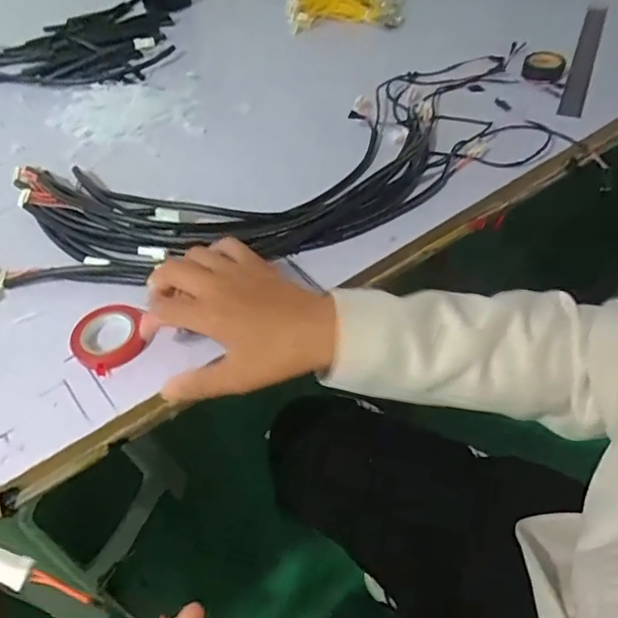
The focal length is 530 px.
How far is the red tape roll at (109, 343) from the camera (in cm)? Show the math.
Opposite edges: (69, 344), (146, 344)
Physical size ≈ 6.3 cm
Apparent size = 146 - 69 = 77 px
Distance = focal length * physical size / apparent size = 530 * 6.3 / 77 = 43.4 cm
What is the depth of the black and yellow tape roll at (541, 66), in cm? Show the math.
Opposite edges: (522, 66), (565, 66)
Physical size ≈ 5.3 cm
Apparent size = 565 - 522 = 43 px
Distance = focal length * physical size / apparent size = 530 * 5.3 / 43 = 65.3 cm
